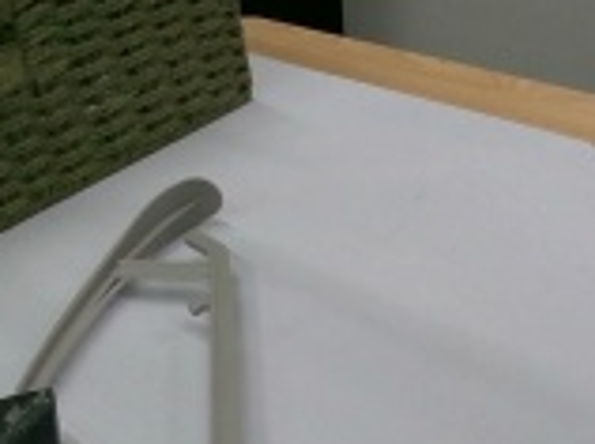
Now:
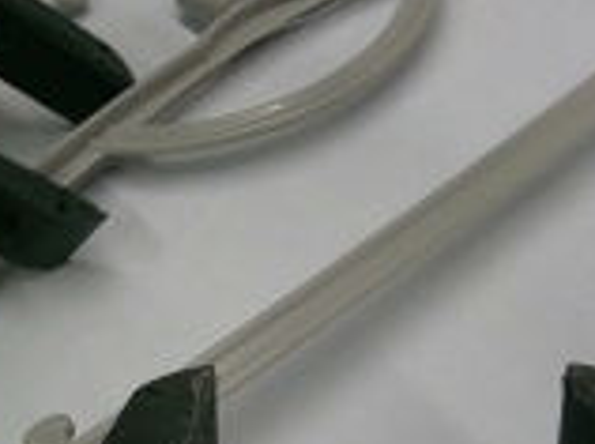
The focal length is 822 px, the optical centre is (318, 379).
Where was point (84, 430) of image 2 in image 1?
out of view
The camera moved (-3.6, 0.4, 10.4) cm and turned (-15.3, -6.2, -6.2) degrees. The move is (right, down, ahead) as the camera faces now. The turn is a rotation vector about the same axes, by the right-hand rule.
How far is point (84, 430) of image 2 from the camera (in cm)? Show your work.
Match in image 1: out of view, so can't triangulate
Depth ≈ 17.3 cm
